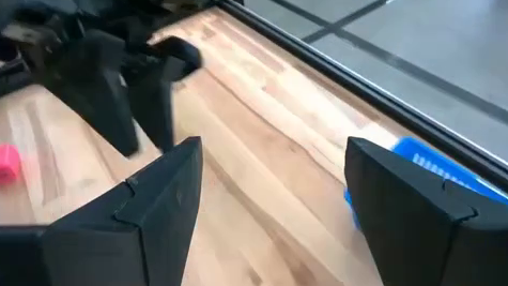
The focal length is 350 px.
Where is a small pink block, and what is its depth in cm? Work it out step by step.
Pixel: (3, 160)
Edges: (1, 145), (1, 183)
Apparent span = 183 - 145 = 38 px
True span: about 5.0 cm
Distance = focal length * true span / apparent span = 350 * 5.0 / 38 = 46.1 cm
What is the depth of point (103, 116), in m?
0.21
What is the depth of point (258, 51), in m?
0.63
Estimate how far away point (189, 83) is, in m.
0.58
